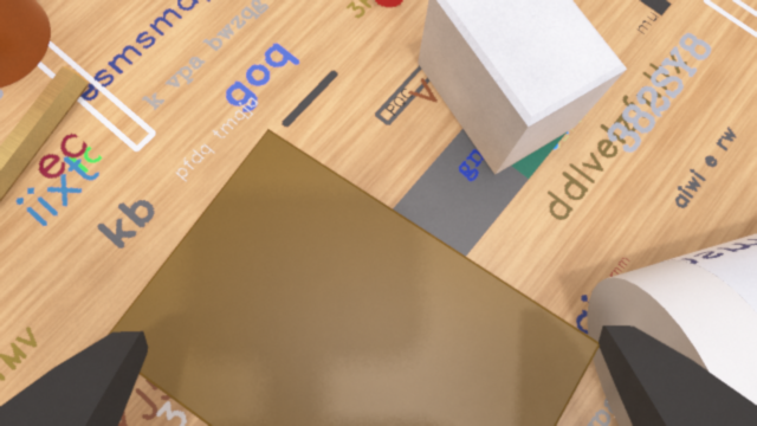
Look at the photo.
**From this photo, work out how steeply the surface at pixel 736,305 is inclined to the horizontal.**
34 deg.

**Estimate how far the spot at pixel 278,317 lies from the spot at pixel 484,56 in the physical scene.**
3.2 inches.

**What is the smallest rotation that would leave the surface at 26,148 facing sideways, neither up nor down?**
31 deg.

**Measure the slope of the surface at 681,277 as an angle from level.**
57 deg.

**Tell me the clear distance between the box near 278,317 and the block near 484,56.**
1.3 inches.

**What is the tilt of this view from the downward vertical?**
15 deg.

